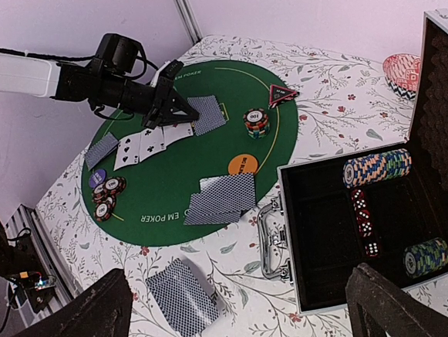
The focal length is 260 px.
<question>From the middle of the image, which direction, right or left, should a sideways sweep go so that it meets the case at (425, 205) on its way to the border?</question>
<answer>right</answer>
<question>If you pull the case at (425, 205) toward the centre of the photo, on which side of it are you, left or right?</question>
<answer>left</answer>
